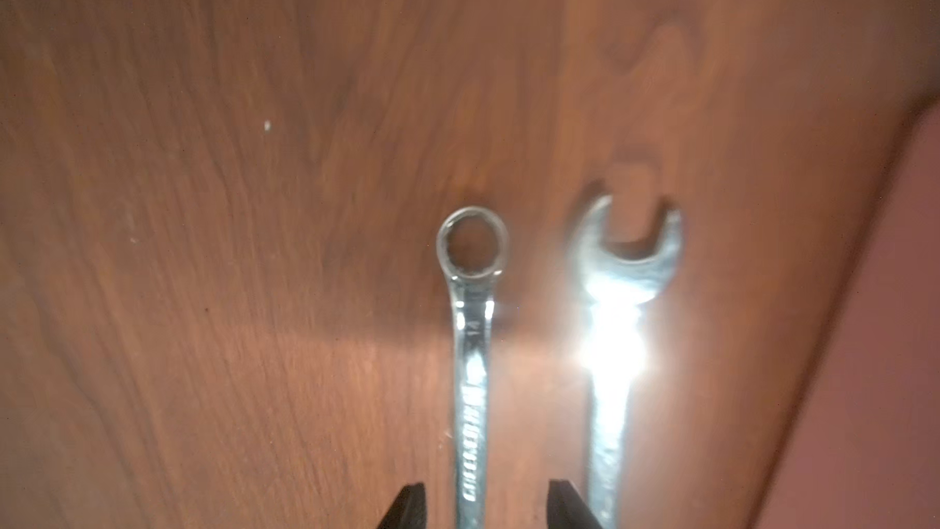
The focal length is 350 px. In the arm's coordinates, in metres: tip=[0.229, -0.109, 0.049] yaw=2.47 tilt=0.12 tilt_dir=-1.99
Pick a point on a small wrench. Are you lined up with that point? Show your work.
Small wrench: at (472, 385)
Where the gripper would land: (495, 391)
Gap right in the picture ≈ -0.008 m
Gap up in the picture ≈ 0.004 m
Picture right, in the arm's axes = (cos(yaw), sin(yaw)) = (cos(2.47), sin(2.47)) = (-0.783, 0.622)
Picture up, in the arm's axes = (-sin(yaw), cos(yaw)) = (-0.622, -0.783)
Move = gap right * picture right + gap up * picture up = -0.008 * (-0.783, 0.622) + 0.004 * (-0.622, -0.783) = (0.004, -0.008) m
New position = tip + move = (0.229, -0.109) + (0.004, -0.008) = (0.233, -0.117) m
Length of the move = sqrt(0.004^2 + (-0.008)^2) = 0.009 m
Lined up (within 0.02 m)? 0.009 < 0.02, so yes
